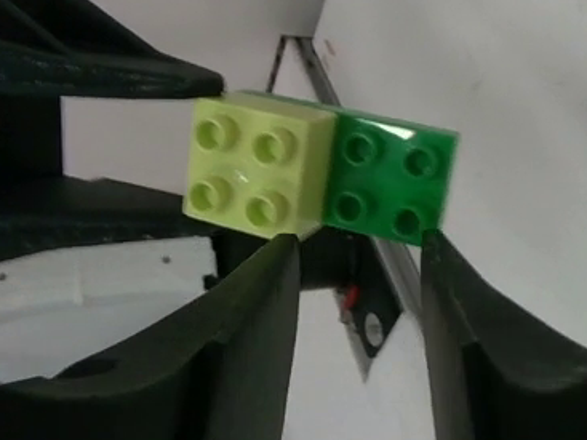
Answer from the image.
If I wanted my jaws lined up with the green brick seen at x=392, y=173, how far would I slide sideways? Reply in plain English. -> Laterally, the green brick seen at x=392, y=173 lies away from the gripper tips by 8mm right.
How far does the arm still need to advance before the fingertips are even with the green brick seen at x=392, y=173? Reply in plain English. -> Projected onto the approach axis, the distance from the fingertips to the green brick seen at x=392, y=173 comes to 21mm.
